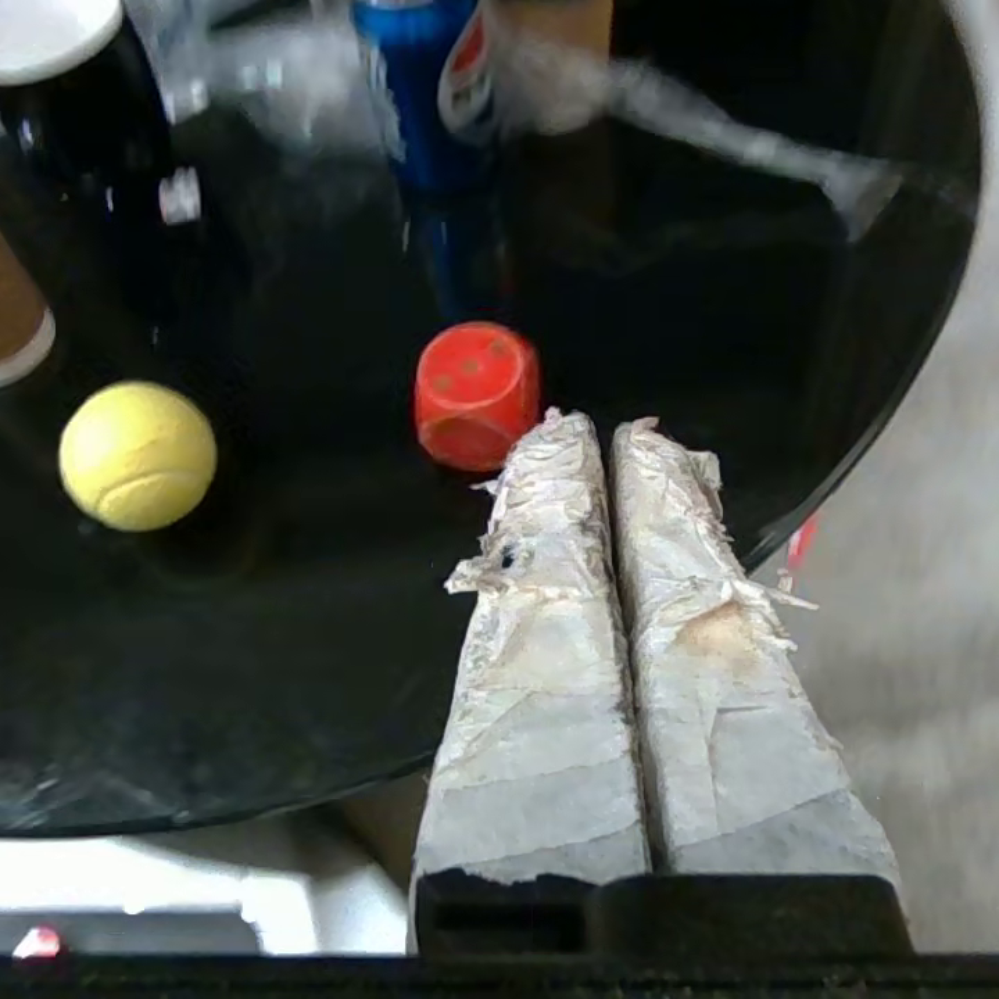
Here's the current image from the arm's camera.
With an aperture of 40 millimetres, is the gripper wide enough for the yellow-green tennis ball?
no

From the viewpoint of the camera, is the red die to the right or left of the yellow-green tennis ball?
right

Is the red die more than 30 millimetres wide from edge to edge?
yes

